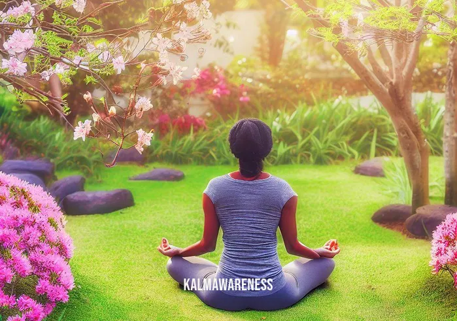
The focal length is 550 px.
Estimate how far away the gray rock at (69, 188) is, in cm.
538.3
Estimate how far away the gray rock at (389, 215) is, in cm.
466.0
